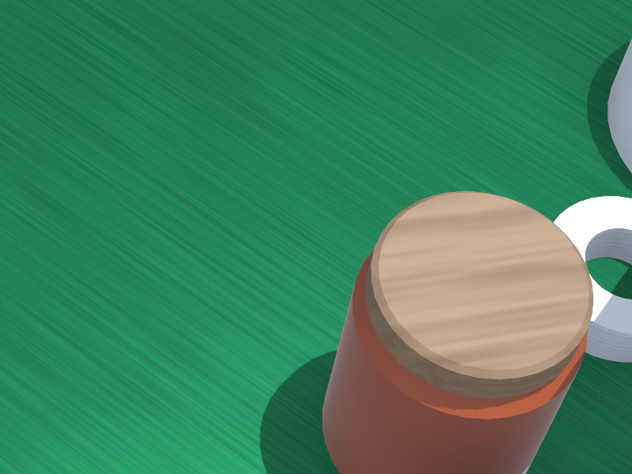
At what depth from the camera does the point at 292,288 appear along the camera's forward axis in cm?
58.6

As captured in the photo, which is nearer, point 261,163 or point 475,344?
point 475,344

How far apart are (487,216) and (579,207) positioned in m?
0.118

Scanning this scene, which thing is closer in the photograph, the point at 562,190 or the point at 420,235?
the point at 420,235

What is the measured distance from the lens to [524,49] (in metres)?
0.673

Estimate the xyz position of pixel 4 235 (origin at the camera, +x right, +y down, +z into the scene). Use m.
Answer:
(-0.114, -0.001, 0.584)

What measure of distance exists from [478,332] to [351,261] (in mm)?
136

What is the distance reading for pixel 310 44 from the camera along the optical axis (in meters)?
0.658

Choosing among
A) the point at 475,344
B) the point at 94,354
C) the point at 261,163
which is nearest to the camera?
the point at 475,344

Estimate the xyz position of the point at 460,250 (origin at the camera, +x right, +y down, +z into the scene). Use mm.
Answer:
(44, 4, 484)

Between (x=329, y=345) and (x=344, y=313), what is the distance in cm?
1.5

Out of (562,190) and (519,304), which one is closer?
(519,304)

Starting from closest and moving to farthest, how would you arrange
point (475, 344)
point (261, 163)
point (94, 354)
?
point (475, 344) → point (94, 354) → point (261, 163)

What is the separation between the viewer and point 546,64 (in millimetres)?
669

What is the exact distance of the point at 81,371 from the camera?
1.820 feet

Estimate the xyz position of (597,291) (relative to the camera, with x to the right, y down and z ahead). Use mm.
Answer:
(102, 20, 580)

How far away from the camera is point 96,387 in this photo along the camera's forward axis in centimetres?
55.2

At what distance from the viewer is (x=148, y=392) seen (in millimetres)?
553

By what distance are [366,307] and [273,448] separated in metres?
0.084

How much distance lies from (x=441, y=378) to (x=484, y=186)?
0.572 feet

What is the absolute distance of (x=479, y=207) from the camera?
1.623 feet

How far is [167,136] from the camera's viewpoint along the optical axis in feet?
2.036

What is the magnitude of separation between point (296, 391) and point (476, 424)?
10.1 cm
